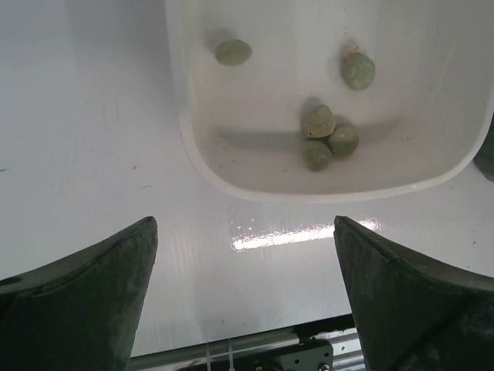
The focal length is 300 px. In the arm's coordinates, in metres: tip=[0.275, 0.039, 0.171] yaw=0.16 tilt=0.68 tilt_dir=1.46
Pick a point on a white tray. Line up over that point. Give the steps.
White tray: pixel (254, 193)
Going straight down, the gripper lands at: (224, 187)
Offset right in the image ≈ 0.023 m
Offset up in the image ≈ -0.006 m
Image right, in the arm's axes = (cos(yaw), sin(yaw)) = (cos(0.16), sin(0.16)) = (0.987, 0.159)
Image up, in the arm's axes = (-sin(yaw), cos(yaw)) = (-0.159, 0.987)
Move = offset right × image right + offset up × image up = 0.023 × (0.987, 0.159) + (-0.006) × (-0.159, 0.987) = (0.024, -0.002) m
Target = tip + move = (0.275, 0.039) + (0.024, -0.002) = (0.299, 0.037) m
Distance to move = √(0.024² + (-0.002)²) = 0.024 m
Lined up to begin with (within 0.02 m)? 0.024 ≥ 0.02, so no
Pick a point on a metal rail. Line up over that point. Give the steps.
Metal rail: pixel (262, 341)
Going straight down, the gripper lands at: (224, 187)
Offset right in the image ≈ 0.052 m
Offset up in the image ≈ -0.216 m
Image right, in the arm's axes = (cos(yaw), sin(yaw)) = (cos(0.16), sin(0.16)) = (0.987, 0.159)
Image up, in the arm's axes = (-sin(yaw), cos(yaw)) = (-0.159, 0.987)
Move = offset right × image right + offset up × image up = 0.052 × (0.987, 0.159) + (-0.216) × (-0.159, 0.987) = (0.086, -0.205) m
Target = tip + move = (0.275, 0.039) + (0.086, -0.205) = (0.361, -0.166) m
Distance to move = √(0.086² + (-0.205)²) = 0.222 m
Lined up to begin with (within 0.02 m)? 0.222 ≥ 0.02, so no
